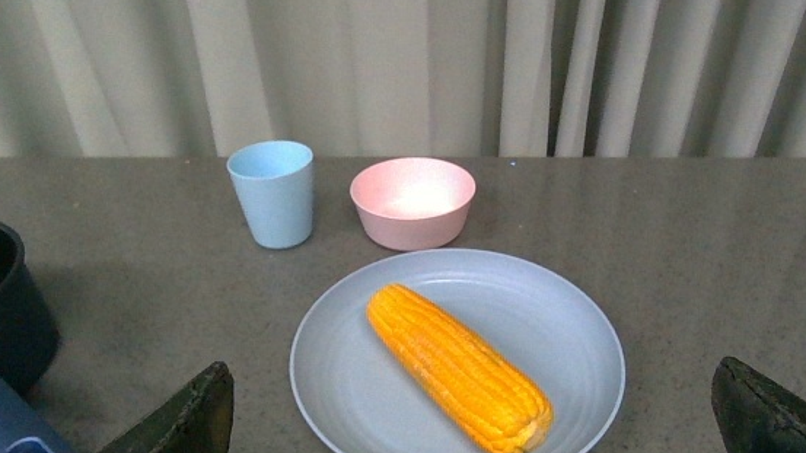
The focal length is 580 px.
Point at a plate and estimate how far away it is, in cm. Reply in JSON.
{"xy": [359, 402], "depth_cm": 38.3}
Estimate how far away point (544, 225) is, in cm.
57.6
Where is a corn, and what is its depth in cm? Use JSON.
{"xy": [486, 395], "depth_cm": 33.7}
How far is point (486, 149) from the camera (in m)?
0.726
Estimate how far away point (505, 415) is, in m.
0.329
